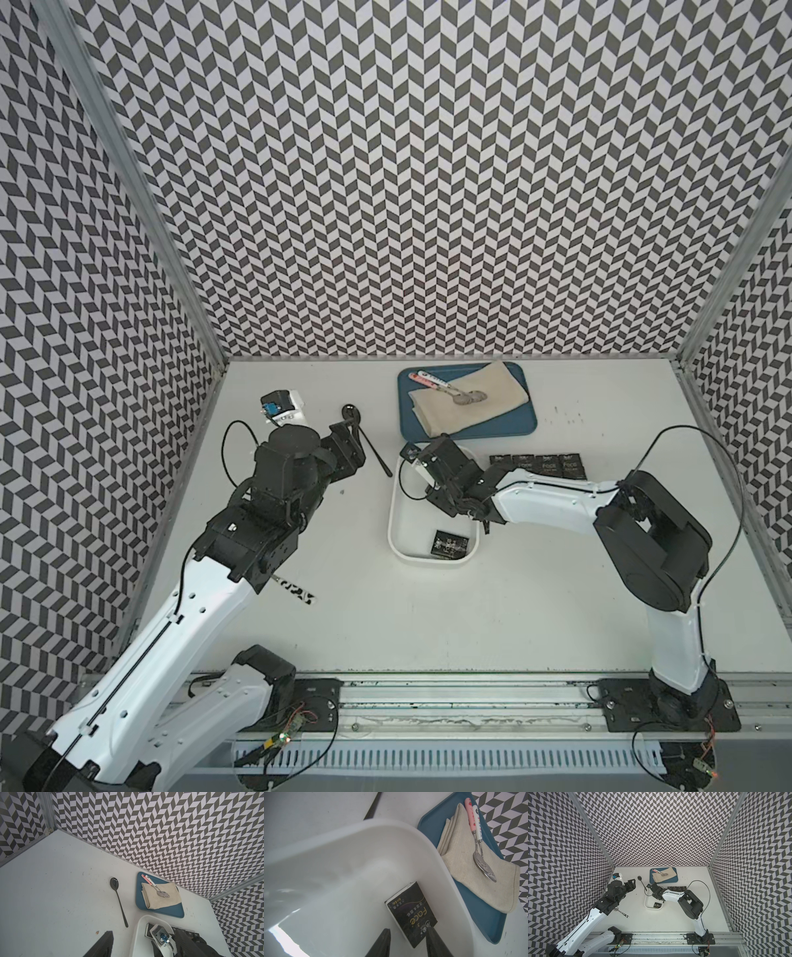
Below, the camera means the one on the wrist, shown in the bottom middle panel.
> How much left-right adjustment before the fingers are lined up with the pocket tissues @ <411, 913>? A rough figure will do.
0.01 m to the right
> how much further does the gripper need to advance to be level with the pocket tissues @ <411, 913>
A rough figure will do.
0.02 m
